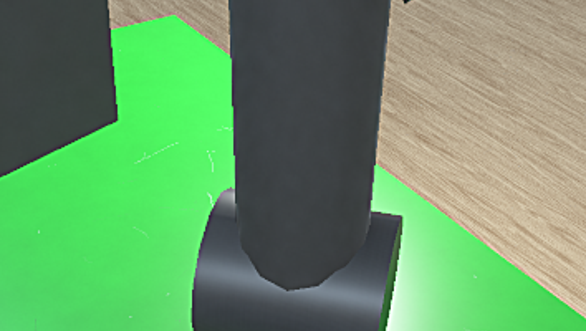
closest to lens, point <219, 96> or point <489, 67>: point <219, 96>
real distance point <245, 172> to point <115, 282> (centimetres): 35.3
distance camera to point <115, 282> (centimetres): 78.7
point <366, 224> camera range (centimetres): 50.0
